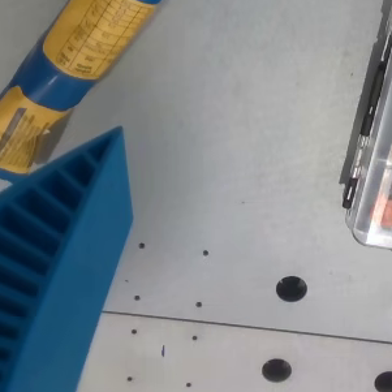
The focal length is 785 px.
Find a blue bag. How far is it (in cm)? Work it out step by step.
Location: (79, 52)
Endpoints: (51, 24), (108, 69)
Span in pixels = sqrt((108 - 51)**2 + (69 - 24)**2) = 73 px
Physical span ~ 3.3 cm
Depth = focal length * physical span / span in pixels = 785 * 3.3 / 73 = 35.5 cm
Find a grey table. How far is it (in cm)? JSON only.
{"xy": [261, 11], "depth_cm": 39.0}
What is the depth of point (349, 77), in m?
0.407
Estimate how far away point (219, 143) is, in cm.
42.4
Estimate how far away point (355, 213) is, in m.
0.431
